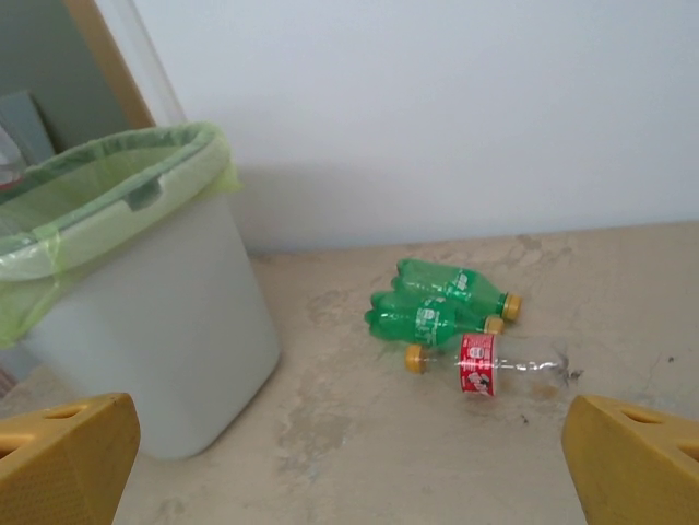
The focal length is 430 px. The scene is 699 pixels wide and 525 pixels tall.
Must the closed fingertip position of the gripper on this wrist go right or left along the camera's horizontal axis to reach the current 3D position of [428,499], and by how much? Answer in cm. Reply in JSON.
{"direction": "right", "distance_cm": 7.2}

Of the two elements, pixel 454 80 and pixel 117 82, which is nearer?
pixel 454 80

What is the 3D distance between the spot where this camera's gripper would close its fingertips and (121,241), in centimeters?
28.9

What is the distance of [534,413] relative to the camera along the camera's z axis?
42.0cm

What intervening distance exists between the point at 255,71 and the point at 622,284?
0.580 metres

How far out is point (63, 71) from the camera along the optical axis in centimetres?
89.5

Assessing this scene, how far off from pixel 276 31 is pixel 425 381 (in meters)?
0.502

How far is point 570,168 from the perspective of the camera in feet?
1.967

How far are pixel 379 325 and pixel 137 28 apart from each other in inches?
22.35

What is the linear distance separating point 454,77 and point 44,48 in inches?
33.02

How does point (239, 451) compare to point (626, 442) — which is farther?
point (239, 451)

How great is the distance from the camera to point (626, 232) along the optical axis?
1.984 ft

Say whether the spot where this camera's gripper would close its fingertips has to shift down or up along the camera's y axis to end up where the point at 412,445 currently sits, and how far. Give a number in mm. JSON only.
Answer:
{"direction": "down", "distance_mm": 150}

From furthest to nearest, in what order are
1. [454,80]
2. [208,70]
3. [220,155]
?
[208,70], [454,80], [220,155]

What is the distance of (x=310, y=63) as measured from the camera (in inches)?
23.99

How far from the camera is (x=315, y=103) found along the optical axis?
64.2cm

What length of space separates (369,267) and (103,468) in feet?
2.037

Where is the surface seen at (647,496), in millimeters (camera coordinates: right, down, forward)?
(48, 38, 69)

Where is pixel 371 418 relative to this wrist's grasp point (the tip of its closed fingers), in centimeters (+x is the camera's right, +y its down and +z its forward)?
(2.6, 13.7, 36.9)

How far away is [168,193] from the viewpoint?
13.62 inches

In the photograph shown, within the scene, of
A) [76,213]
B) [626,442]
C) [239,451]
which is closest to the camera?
[626,442]

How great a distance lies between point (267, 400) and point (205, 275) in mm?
190

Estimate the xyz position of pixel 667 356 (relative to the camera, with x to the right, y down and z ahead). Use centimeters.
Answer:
(32.7, 9.8, 43.4)

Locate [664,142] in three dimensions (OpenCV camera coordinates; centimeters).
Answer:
(40.9, -15.1, 54.9)

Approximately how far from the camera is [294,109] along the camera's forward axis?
2.153 feet

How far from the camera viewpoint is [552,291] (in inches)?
21.59

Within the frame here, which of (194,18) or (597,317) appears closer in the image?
(597,317)
